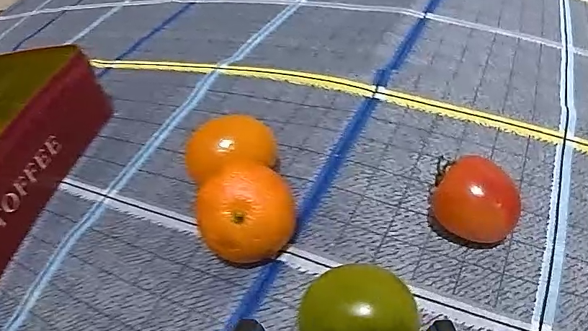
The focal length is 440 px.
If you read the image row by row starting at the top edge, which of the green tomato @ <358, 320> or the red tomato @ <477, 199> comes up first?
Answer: the red tomato
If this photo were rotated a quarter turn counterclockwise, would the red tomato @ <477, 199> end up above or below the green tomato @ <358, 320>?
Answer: above
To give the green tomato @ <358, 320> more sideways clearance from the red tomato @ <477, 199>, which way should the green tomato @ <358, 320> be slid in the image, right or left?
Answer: left
